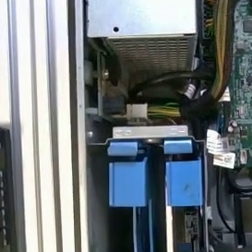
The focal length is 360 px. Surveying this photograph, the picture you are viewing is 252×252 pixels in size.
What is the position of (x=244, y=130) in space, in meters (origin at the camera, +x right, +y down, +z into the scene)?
(0.114, 0.004, 0.340)

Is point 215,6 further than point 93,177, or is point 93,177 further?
point 215,6

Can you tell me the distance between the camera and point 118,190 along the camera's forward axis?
0.710ft

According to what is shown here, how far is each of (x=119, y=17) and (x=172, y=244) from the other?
0.454 feet

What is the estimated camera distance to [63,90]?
0.40 meters

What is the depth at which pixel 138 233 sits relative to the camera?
242 mm

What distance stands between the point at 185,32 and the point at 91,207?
0.393ft

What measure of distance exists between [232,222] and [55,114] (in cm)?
21.2

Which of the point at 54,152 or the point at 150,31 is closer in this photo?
the point at 150,31

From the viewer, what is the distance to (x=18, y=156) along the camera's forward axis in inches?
15.60

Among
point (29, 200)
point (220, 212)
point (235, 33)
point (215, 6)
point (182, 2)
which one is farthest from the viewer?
point (29, 200)

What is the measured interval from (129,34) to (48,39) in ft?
0.69

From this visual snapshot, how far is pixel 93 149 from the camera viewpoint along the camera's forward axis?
0.22 metres

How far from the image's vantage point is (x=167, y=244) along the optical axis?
219 mm

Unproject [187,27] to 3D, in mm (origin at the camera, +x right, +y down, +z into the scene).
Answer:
(36, -56, 207)

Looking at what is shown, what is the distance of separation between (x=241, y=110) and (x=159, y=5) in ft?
0.56

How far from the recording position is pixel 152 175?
0.24 metres

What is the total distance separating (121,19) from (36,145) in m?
0.22

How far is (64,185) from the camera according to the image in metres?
0.39

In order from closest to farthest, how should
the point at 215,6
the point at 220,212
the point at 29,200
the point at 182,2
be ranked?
1. the point at 182,2
2. the point at 215,6
3. the point at 220,212
4. the point at 29,200

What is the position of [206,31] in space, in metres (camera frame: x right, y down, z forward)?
(0.073, -0.086, 0.328)

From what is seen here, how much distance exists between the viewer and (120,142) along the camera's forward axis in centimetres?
22.0

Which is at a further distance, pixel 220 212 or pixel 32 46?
pixel 32 46
